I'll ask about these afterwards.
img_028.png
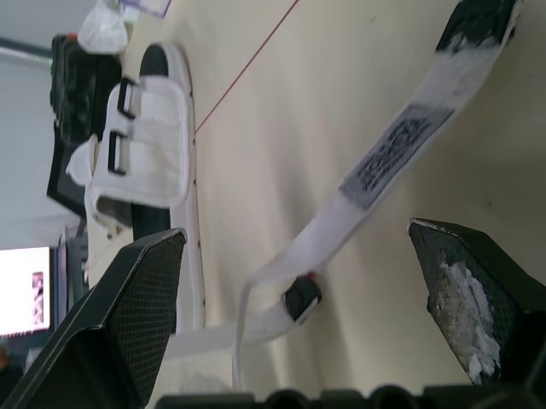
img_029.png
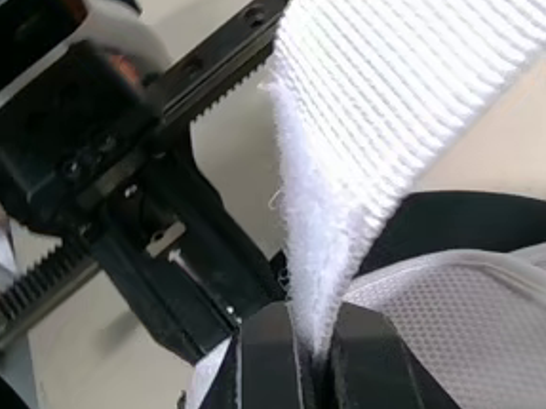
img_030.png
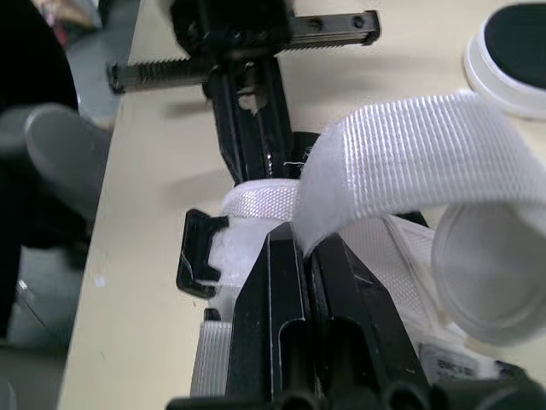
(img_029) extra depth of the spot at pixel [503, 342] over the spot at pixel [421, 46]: 5.0 centimeters
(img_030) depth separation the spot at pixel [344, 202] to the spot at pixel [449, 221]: 3.1 centimeters
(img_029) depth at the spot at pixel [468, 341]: 11.8 centimeters
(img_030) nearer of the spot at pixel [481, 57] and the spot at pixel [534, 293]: The spot at pixel [534, 293]
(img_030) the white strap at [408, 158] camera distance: 6.1 centimeters
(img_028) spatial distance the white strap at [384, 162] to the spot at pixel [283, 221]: 8.1 centimeters
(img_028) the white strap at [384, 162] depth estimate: 9.6 centimeters
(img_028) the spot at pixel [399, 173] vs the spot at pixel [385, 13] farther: The spot at pixel [385, 13]
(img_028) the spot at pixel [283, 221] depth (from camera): 17.0 centimeters
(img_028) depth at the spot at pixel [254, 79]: 20.0 centimeters
